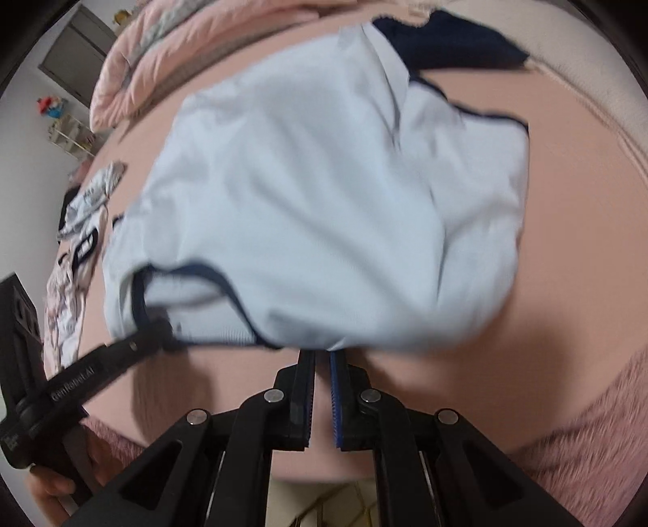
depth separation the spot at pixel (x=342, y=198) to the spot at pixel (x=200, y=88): 25.6cm.
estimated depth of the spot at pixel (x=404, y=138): 13.1cm.
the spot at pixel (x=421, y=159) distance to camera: 12.6cm.
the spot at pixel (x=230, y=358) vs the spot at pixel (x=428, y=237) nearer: The spot at pixel (x=428, y=237).
